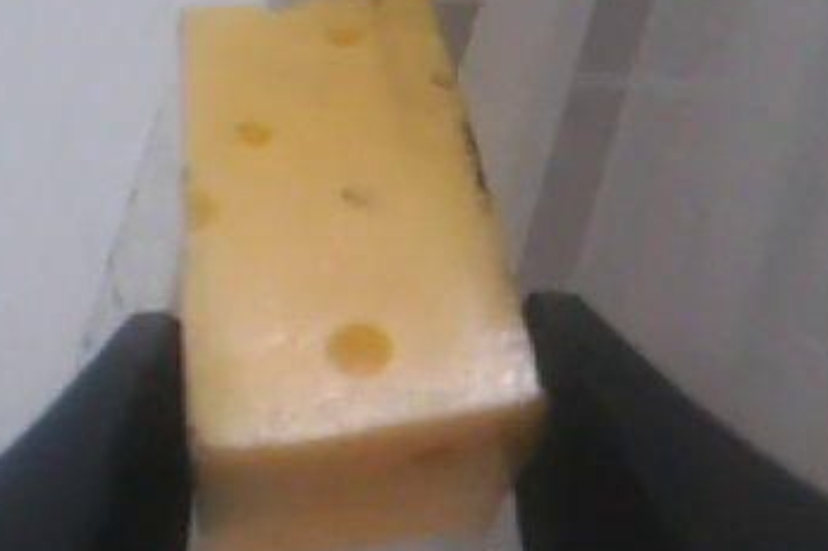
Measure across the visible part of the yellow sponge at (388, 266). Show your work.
True size ≈ 3.1 cm
Opposite edges: (179, 292), (503, 252)
Size in pixels = √((503 - 179)² + (292 - 252)²) = 326 px
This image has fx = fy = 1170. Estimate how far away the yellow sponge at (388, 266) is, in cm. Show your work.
Depth = focal length · true size / size in pixels = 1170 · 3.1 / 326 = 11.1 cm
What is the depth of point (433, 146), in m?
0.122
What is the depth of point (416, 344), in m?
0.105
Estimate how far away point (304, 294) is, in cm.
10.9
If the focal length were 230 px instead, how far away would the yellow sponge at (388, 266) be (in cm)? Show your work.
Depth = focal length · true size / size in pixels = 230 · 3.1 / 326 = 2.2 cm
